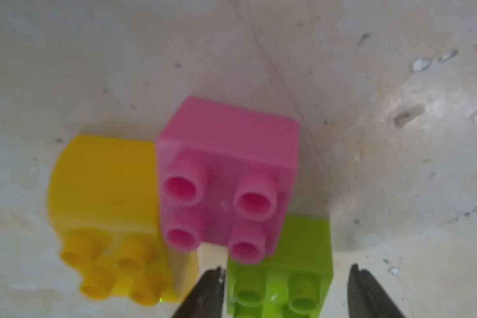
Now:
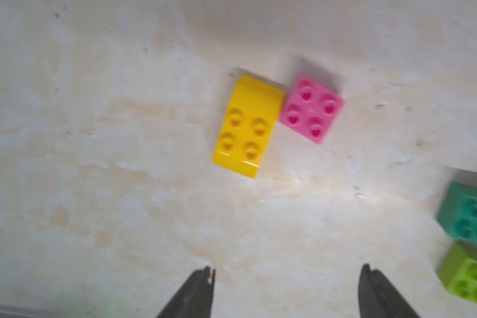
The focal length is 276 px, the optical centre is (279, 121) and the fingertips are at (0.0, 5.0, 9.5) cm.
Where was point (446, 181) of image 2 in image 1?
out of view
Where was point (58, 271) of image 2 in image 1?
out of view
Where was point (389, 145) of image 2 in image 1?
[444, 186]
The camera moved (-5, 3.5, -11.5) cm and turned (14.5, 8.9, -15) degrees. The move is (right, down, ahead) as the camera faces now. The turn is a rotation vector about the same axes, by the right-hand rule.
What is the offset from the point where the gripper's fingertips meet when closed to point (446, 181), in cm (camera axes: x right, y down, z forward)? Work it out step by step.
In image 1: out of view, so can't triangulate
Estimated depth ~ 20.2 cm
Right of the camera ~ 12.2 cm
Down from the camera ~ 4.0 cm
From the fingertips = (right, down, depth) - fingertips = (12.2, 4.0, 20.2) - (0.0, 5.0, 9.5) = (12.2, -1.0, 10.7) cm
If I closed now, would that point be between the fingertips? no
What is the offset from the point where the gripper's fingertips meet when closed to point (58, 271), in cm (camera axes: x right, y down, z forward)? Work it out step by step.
In image 1: out of view, so can't triangulate
Estimated depth ~ 23.5 cm
Right of the camera ~ -19.0 cm
Down from the camera ~ 11.9 cm
From the fingertips = (right, down, depth) - fingertips = (-19.0, 11.9, 23.5) - (0.0, 5.0, 9.5) = (-19.0, 6.9, 14.0) cm
If I closed now, would that point be between the fingertips? no
